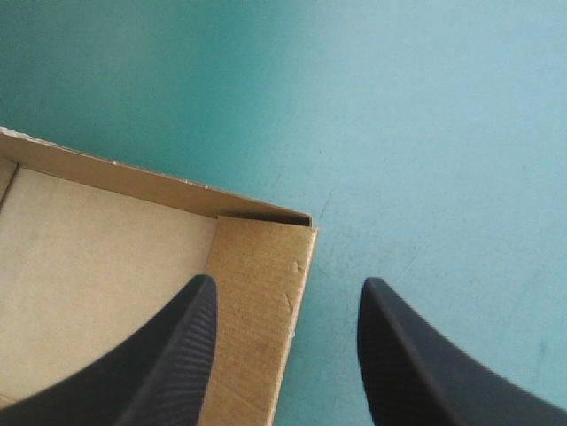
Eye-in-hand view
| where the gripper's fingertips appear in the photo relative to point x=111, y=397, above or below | Above. |
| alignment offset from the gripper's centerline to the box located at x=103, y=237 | Left 15.1 cm; down 9.0 cm. |
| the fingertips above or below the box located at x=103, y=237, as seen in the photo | Below. |
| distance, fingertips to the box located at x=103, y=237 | 28.5 cm. |
